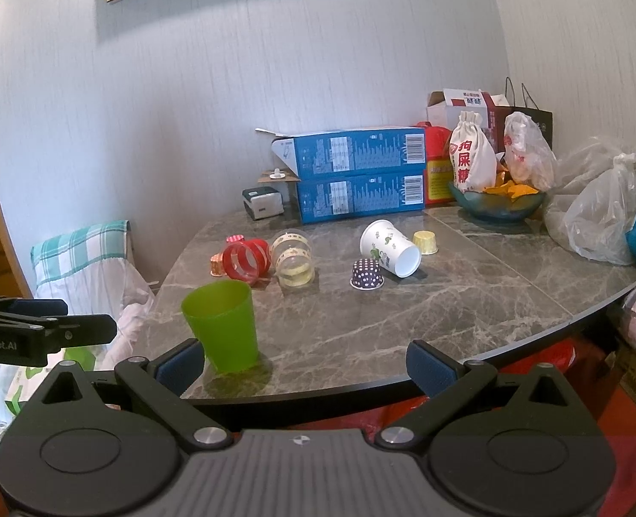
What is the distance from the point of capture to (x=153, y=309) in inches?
17.74

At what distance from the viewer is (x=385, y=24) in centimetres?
77.6

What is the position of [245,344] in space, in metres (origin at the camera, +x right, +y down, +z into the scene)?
(-0.072, 0.085, 0.303)

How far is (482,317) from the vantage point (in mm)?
342

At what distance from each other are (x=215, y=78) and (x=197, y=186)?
0.332 meters

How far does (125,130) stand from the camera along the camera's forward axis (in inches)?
31.25

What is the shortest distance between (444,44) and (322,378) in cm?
105.7

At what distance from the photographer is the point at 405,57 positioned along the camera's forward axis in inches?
32.50

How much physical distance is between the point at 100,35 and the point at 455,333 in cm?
119.9

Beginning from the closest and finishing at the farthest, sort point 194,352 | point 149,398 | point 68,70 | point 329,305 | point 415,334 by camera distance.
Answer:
point 149,398 < point 194,352 < point 415,334 < point 329,305 < point 68,70

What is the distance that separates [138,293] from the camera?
2.754 ft

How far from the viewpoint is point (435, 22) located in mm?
780

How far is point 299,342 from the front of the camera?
35.1cm

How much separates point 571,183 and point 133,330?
1.114 meters

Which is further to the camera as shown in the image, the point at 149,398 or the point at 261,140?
the point at 261,140

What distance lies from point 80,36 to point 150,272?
2.904 ft

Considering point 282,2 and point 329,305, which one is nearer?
point 329,305

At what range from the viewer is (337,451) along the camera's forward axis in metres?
0.052

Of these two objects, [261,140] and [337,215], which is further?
[261,140]

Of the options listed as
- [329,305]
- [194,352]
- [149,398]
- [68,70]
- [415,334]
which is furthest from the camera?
[68,70]

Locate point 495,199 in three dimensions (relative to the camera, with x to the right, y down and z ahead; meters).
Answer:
(0.348, -0.117, 0.550)

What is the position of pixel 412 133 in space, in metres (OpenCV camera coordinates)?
(0.218, -0.288, 0.672)

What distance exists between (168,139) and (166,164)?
7.8cm
